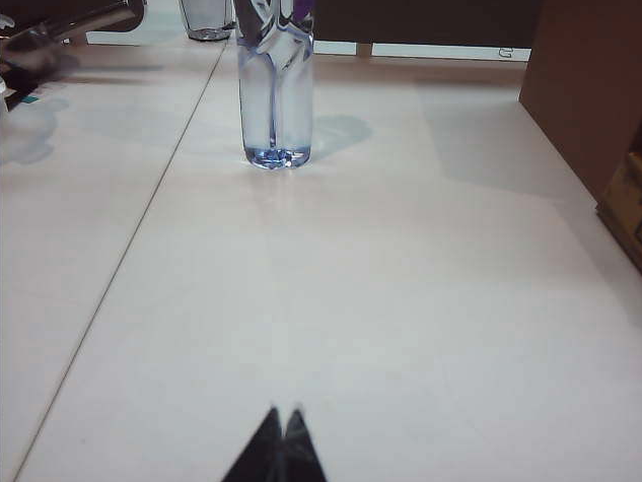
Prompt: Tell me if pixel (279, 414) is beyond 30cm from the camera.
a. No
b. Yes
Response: a.

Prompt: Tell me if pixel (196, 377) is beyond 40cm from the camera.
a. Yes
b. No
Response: b.

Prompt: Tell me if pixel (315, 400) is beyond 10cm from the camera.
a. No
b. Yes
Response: b.

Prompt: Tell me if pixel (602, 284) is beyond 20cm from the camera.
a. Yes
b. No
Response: a.

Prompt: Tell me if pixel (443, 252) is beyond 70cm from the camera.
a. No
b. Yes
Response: a.

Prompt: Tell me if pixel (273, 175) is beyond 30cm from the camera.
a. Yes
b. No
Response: a.

